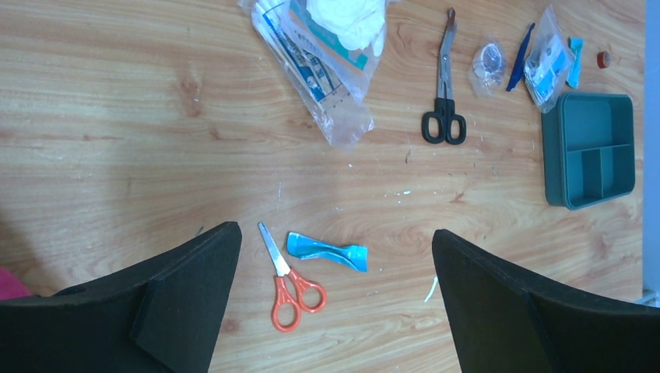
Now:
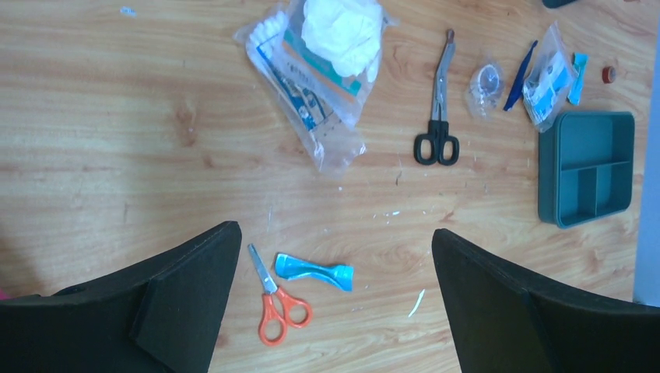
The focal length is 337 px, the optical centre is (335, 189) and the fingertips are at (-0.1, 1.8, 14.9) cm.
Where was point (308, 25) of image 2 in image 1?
out of view
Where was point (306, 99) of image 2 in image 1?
[314, 70]
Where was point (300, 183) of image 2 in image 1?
[309, 159]
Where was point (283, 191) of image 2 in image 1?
[292, 166]
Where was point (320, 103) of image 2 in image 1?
[328, 74]
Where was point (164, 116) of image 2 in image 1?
[168, 84]
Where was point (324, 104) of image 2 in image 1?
[332, 75]
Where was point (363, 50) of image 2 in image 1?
[368, 24]
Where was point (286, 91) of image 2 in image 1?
[293, 60]
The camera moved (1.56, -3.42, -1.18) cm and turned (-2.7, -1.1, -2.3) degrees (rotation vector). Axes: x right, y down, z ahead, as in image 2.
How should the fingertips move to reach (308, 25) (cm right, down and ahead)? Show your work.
Match in image 1: out of view, so can't triangulate
Depth by eye ≈ 27.4 cm
Right of the camera ≈ -2.2 cm
Down from the camera ≈ -13.5 cm
From the fingertips = (right, down, depth) − fingertips = (-2.2, -13.5, 27.4) − (-0.1, 1.8, 14.9) = (-2.1, -15.3, 12.5) cm
Would the fingertips close on that exact spot? no
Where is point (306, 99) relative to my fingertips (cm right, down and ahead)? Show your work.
Match in image 1: (314, 70)
Lens distortion: small
Without the rotation = (314, 70) rotated by (2.7, 1.1, 2.3) degrees = (325, 51)
Parallax in y = 51 − 99 = -48 px
Pixels from centre = 51 − 189 = -138 px
Depth = (focal length × move down − pixels from centre × move ahead) / parallax = (337 × (-3.42) − (-138) × (-1.18)) / (-48) = (-1152.54 − 162.84) / (-48) = -1315.38 / (-48) = 27.4 cm
Right of the camera = (x − centre x) × depth / focal length = (306 − 335) × 27.4 / 337 = -2.4 cm
Down from the camera = (y − centre y) × depth / focal length = (99 − 189) × 27.4 / 337 = -7.3 cm
From the fingertips = (right, down, depth) − fingertips = (-2.4, -7.3, 27.4) − (-0.1, 1.8, 14.9) = (-2.3, -9.1, 12.5) cm
Would the fingertips close on that exact spot? no
